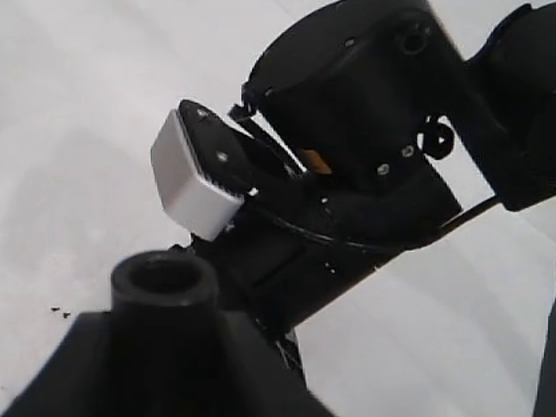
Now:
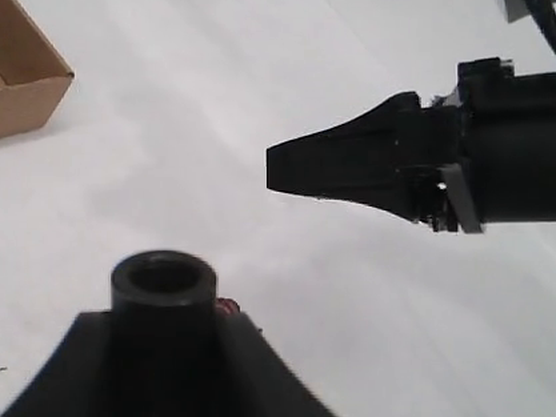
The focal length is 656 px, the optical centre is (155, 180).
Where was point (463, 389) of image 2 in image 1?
[408, 335]
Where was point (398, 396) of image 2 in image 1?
[346, 351]
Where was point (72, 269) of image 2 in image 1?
[8, 273]
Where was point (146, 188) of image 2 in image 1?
[77, 181]
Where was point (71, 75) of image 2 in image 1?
out of view
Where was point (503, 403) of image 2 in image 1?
[447, 342]
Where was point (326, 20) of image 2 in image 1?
out of view
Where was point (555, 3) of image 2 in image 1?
moved
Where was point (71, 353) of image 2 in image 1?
on the gripper
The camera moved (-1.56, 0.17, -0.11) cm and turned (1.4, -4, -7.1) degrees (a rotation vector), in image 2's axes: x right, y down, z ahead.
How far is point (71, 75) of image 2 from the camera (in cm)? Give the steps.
Match in image 1: out of view, so can't triangulate
Estimated depth ≈ 40.9 cm
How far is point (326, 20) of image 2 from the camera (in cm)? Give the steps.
Match in image 1: out of view, so can't triangulate
Estimated depth ≈ 81.2 cm
